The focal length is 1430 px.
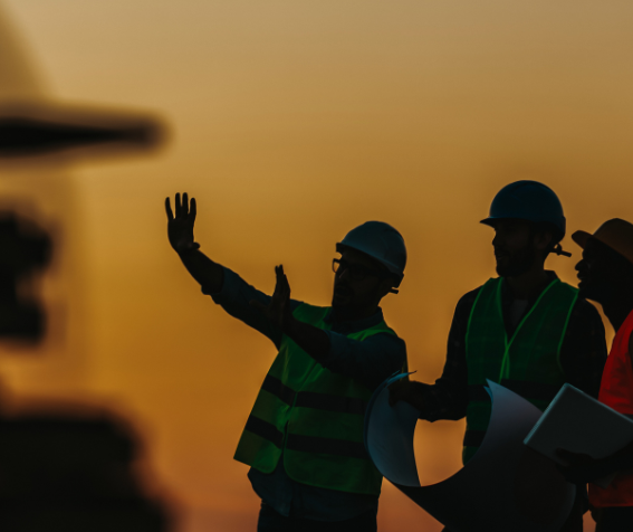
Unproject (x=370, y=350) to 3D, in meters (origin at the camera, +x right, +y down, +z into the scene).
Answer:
(0.23, 0.36, 6.11)

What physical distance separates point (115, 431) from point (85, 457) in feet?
0.34

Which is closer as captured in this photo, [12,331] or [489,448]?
[12,331]

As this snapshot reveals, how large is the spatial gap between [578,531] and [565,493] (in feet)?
0.80

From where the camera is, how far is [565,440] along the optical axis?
5320 millimetres

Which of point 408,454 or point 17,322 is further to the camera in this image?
point 408,454

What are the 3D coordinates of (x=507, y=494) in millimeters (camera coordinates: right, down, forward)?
(769, 919, 5702)

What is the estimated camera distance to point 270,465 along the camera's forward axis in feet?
20.1

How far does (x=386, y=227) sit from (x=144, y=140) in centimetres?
310

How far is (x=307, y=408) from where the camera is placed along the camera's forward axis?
6.17 metres

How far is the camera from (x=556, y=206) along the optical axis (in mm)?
6255

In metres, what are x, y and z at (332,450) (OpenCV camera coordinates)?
(0.07, 0.79, 6.10)

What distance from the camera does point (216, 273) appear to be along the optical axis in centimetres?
631

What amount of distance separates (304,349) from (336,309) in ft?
1.52

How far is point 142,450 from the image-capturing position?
3.34 metres

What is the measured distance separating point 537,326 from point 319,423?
40.2 inches

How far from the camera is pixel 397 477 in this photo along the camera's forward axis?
5797 millimetres

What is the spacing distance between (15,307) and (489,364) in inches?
119

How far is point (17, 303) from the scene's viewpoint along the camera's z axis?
11.4ft

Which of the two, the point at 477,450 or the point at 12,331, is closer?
the point at 12,331

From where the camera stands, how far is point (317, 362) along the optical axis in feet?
20.5
